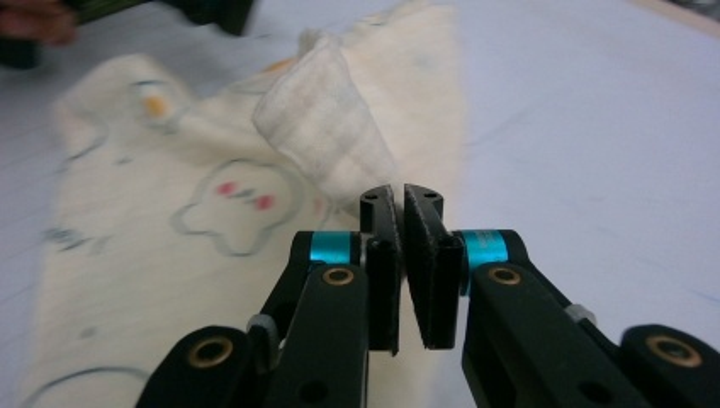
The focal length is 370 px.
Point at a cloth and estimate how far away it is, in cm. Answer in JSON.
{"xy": [199, 181], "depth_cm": 18.3}
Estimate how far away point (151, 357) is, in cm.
13.5
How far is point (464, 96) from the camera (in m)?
0.219
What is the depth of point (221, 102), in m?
0.213
